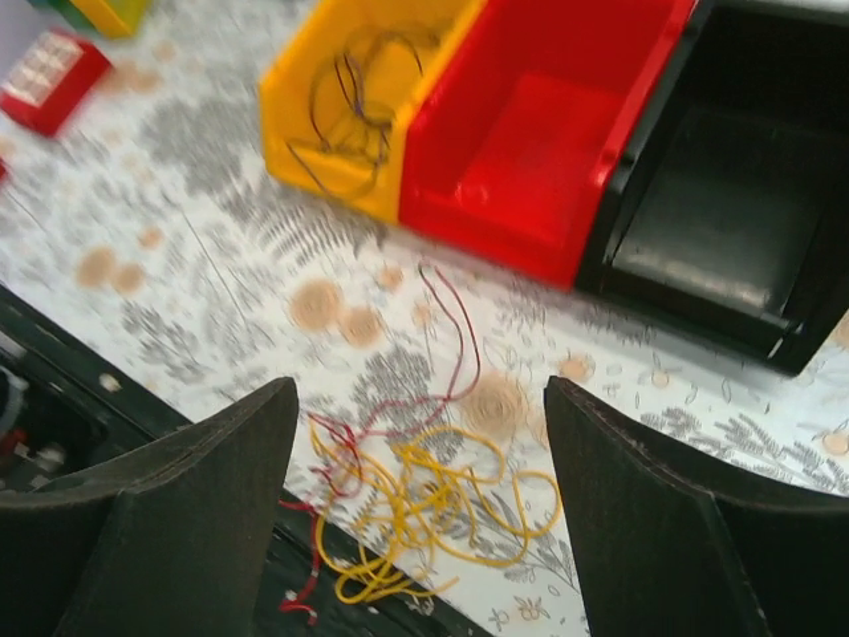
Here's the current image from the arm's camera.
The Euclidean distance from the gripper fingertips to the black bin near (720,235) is 25.9 centimetres.
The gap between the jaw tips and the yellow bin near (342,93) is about 33.3 centimetres.
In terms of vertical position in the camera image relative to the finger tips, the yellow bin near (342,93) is further up.
